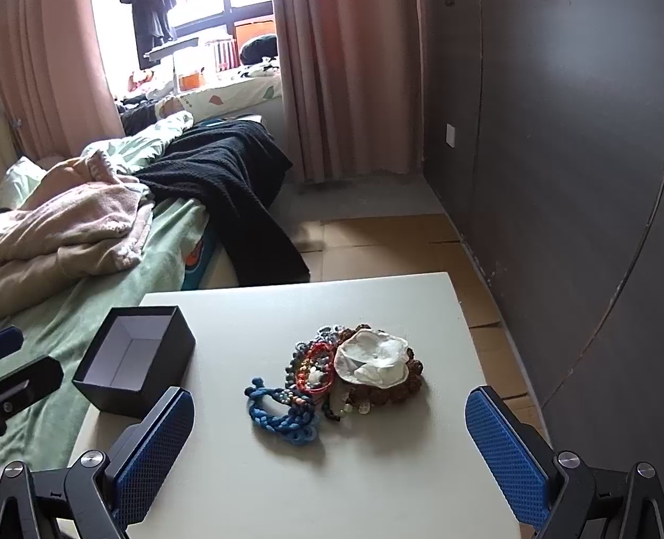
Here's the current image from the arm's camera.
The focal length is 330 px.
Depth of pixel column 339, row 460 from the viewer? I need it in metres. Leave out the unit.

0.238

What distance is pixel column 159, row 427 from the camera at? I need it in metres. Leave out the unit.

0.076

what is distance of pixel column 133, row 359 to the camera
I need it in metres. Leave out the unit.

0.335

